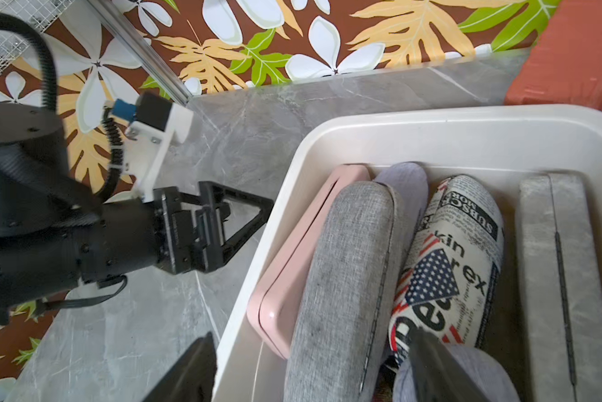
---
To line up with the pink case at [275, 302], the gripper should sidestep left.
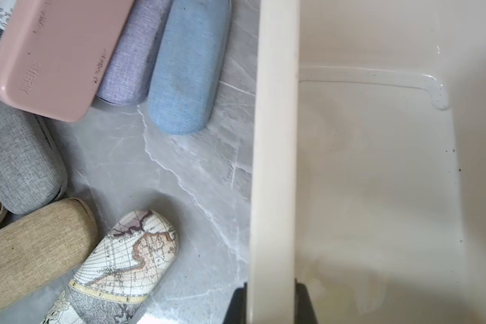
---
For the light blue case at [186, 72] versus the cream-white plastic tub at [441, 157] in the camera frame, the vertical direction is up.
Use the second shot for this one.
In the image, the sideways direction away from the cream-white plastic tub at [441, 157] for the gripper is left.
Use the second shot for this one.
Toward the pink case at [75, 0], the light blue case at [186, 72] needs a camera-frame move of 0.080 m to the left, 0.041 m up and 0.045 m back.
